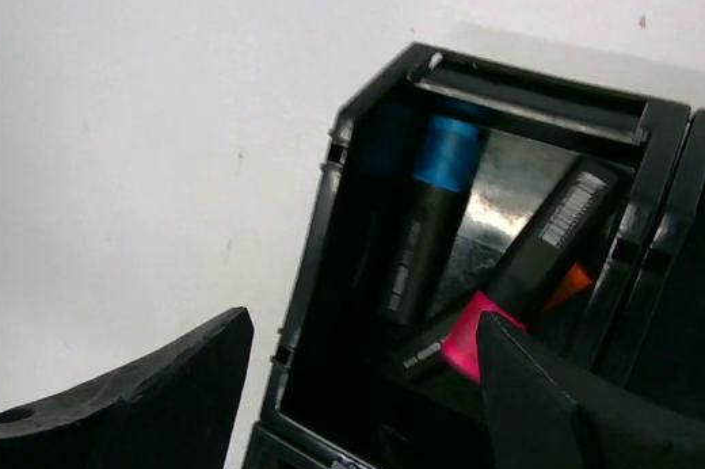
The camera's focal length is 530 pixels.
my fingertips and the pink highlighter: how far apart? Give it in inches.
4.2in
